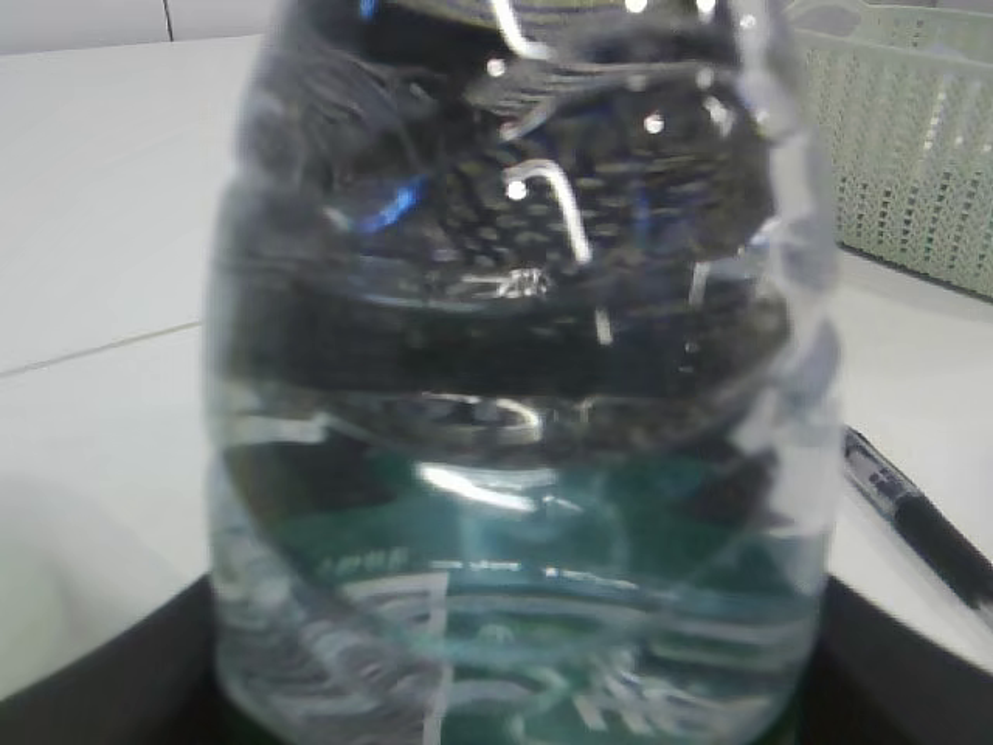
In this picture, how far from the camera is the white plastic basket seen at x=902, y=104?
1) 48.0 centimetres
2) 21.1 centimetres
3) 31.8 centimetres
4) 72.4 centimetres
3) 31.8 centimetres

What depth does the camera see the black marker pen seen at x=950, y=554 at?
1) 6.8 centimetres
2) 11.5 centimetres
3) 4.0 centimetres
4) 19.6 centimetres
4) 19.6 centimetres

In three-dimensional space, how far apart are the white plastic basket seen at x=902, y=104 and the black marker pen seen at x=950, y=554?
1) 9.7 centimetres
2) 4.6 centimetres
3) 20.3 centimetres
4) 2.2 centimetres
3) 20.3 centimetres

